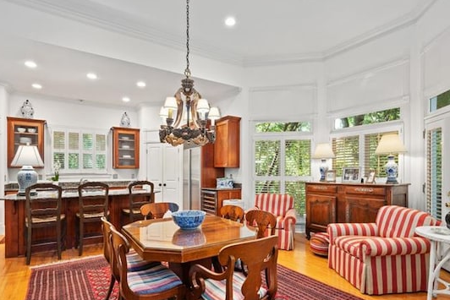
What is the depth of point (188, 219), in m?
2.498
